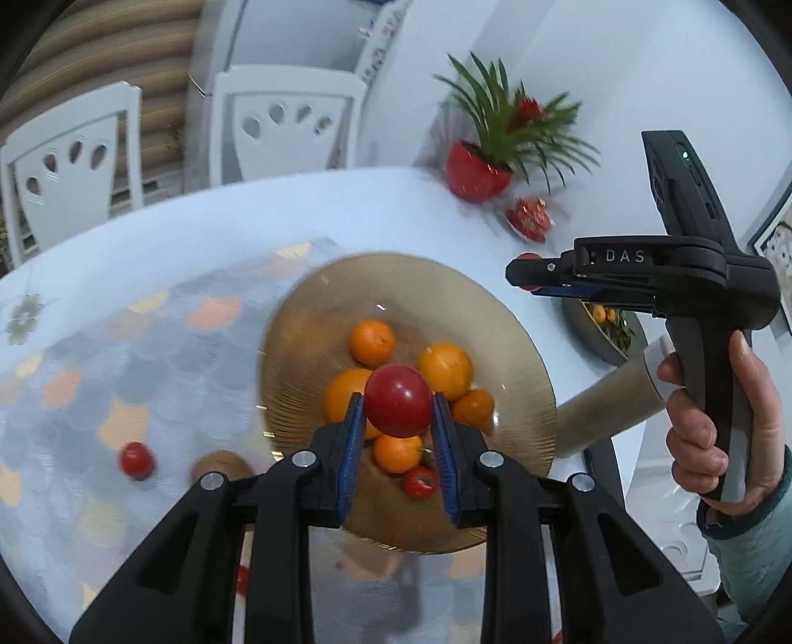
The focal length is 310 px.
The round red tomato at (397, 399) appears at a camera distance of 11.0 centimetres.
The physical width of the round red tomato at (397, 399) comes out to 2.6 centimetres.
